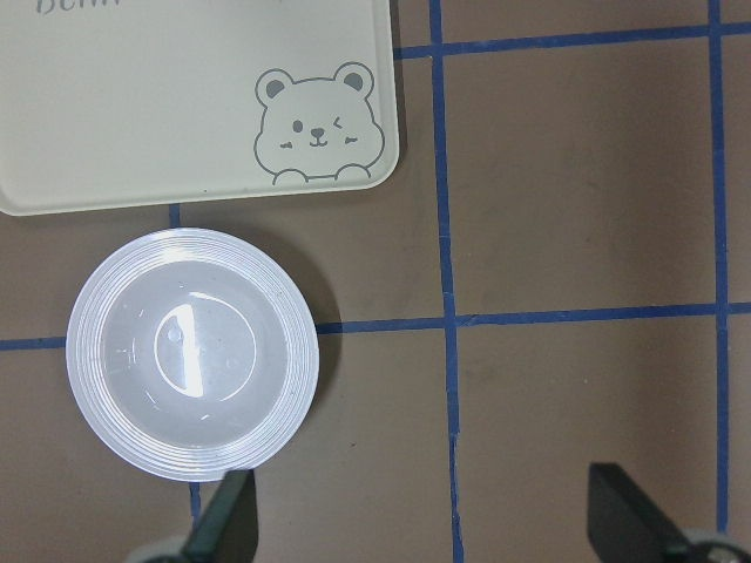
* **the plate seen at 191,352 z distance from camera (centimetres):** 50.3
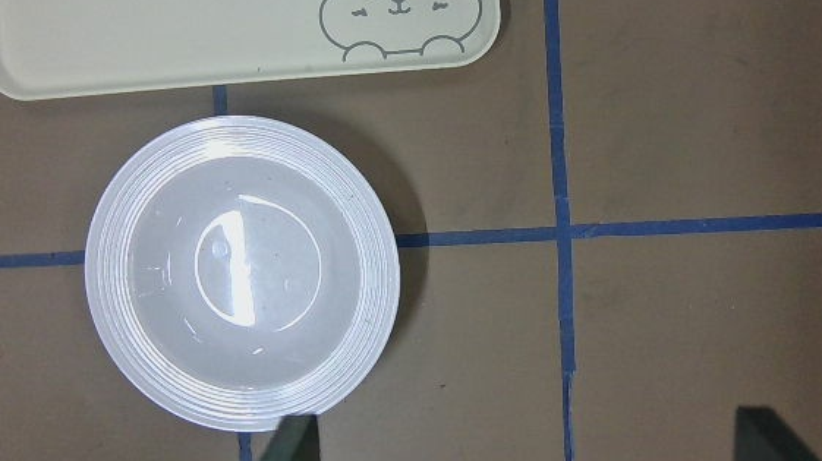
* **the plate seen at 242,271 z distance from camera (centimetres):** 50.3
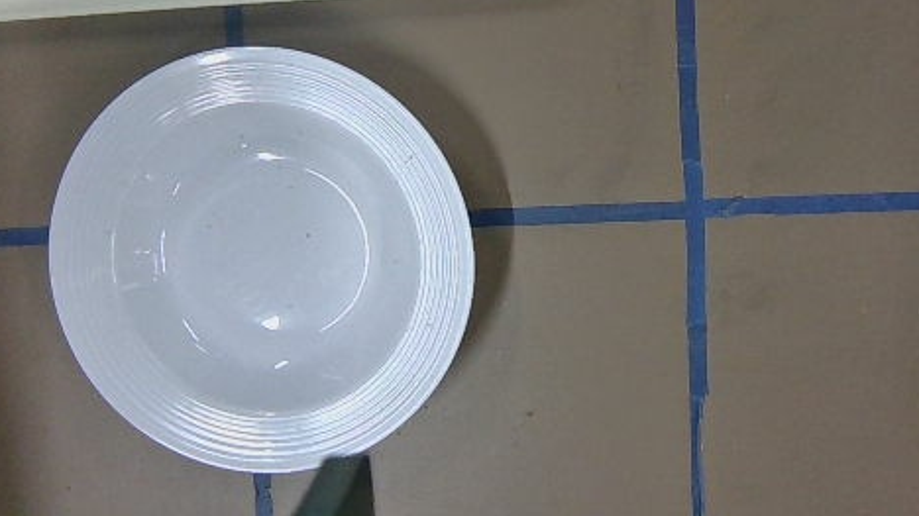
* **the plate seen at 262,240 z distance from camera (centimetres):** 50.1
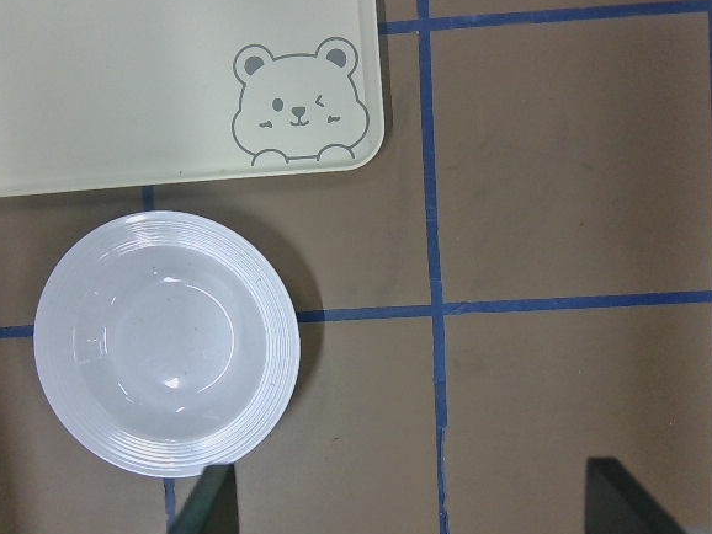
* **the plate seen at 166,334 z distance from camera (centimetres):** 50.2
